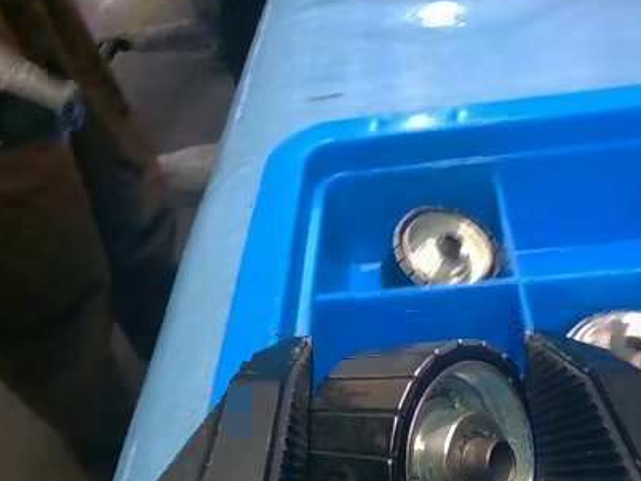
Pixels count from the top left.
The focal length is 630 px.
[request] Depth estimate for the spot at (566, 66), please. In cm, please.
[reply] About 32.6 cm.
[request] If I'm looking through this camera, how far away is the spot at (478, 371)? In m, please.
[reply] About 0.096 m from the camera.
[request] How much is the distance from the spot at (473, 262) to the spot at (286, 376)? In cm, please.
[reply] That's roughly 11.1 cm.
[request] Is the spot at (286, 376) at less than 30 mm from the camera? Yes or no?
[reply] no
